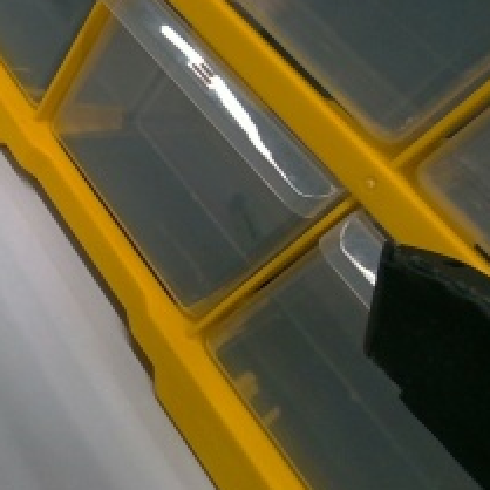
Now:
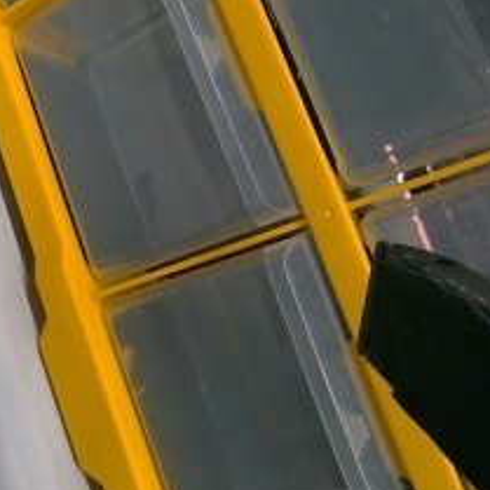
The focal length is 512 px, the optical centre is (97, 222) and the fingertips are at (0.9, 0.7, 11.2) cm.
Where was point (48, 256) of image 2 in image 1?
[135, 308]
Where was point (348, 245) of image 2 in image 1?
[405, 205]
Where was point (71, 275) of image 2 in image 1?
[160, 319]
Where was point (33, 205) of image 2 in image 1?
[112, 268]
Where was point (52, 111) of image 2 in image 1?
[104, 178]
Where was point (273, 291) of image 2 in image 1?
[343, 281]
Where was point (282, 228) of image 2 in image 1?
[334, 212]
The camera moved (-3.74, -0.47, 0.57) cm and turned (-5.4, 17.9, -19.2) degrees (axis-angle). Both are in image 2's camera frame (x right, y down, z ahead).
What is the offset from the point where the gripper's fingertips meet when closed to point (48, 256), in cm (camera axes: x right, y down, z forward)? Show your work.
Match in image 1: (135, 308)
Lens distortion: small
Without the rotation = (135, 308) rotated by (5.4, -17.9, 19.2) degrees = (-47, 242)
Disparity in x = -47 - 48 = -95 px
Pixels from centre = -47 - 97 = -144 px
Depth = (focal length * move right - pixels from centre * move ahead) / disparity = (512 * (-3.74) - (-144) * 0.57) / (-95) = (-1914.88 - (-82.08)) / (-95) = -1832.8 / (-95) = 19.3 cm
Right of the camera = (x - centre x) * depth / focal length = (48 - 97) * 19.3 / 512 = -1.8 cm
Down from the camera = (y - centre y) * depth / focal length = (256 - 222) * 19.3 / 512 = 1.3 cm
From the fingertips = (right, down, depth) - fingertips = (-1.8, 1.3, 19.3) - (0.9, 0.7, 11.2) = (-2.7, 0.6, 8.1) cm
Between the fingers? no
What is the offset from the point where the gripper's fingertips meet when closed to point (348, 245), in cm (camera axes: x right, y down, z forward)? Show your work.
Match in image 1: (405, 205)
Lens distortion: small
Without the rotation = (405, 205) rotated by (5.4, -17.9, 19.2) degrees = (216, 227)
Disparity in x = 216 - 348 = -132 px
Pixels from centre = 216 - 97 = 119 px
Depth = (focal length * move right - pixels from centre * move ahead) / disparity = (512 * (-3.74) - 119 * 0.57) / (-132) = (-1914.88 - 67.83) / (-132) = -1982.71 / (-132) = 15.0 cm
Right of the camera = (x - centre x) * depth / focal length = (348 - 97) * 15.0 / 512 = 7.4 cm
Down from the camera = (y - centre y) * depth / focal length = (245 - 222) * 15.0 / 512 = 0.7 cm
From the fingertips = (right, down, depth) - fingertips = (7.4, 0.7, 15.0) - (0.9, 0.7, 11.2) = (6.5, 0.0, 3.8) cm
Between the fingers? no
